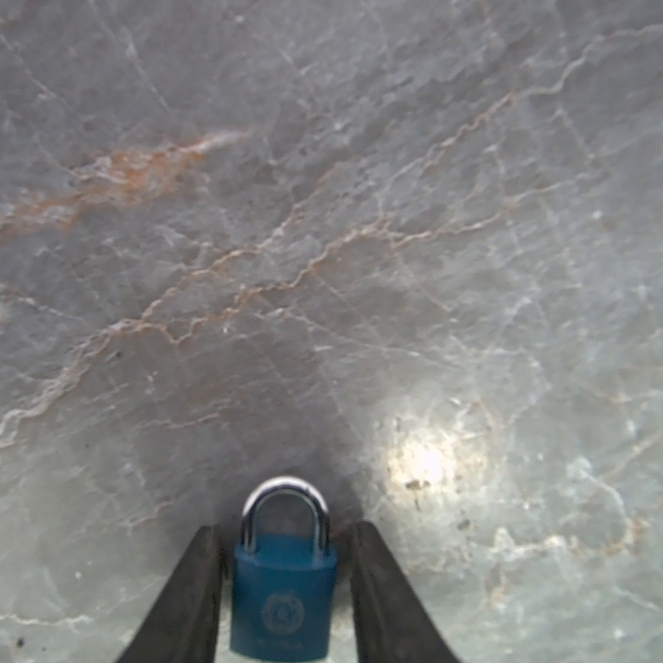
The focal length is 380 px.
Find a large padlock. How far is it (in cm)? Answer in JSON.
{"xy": [284, 566], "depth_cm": 8.7}
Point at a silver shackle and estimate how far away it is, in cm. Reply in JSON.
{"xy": [284, 484], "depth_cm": 9.5}
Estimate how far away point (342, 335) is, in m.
0.090
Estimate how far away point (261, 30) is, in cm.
8.1
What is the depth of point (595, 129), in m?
0.083
